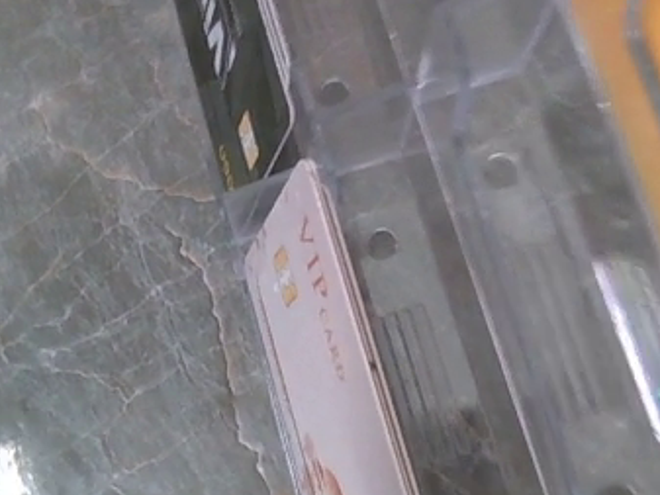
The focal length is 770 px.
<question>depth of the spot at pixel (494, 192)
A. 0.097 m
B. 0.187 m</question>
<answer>B</answer>
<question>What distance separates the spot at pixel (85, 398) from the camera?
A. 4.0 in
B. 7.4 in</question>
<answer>B</answer>
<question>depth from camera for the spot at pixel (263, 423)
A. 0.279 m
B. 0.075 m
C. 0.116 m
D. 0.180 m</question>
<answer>D</answer>
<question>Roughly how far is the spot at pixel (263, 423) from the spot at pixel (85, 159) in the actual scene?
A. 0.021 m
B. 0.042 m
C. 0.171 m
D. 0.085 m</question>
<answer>D</answer>
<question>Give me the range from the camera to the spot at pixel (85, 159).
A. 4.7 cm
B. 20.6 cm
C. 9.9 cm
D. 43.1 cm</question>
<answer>B</answer>
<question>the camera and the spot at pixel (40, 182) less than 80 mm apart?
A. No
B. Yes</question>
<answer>A</answer>
